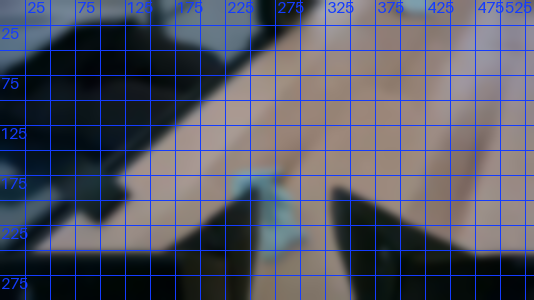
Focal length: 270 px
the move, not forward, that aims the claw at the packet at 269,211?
Adjust 1.0 cm left and 2.9 cm down.
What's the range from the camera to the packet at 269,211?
Somewhere near 15.2 cm.
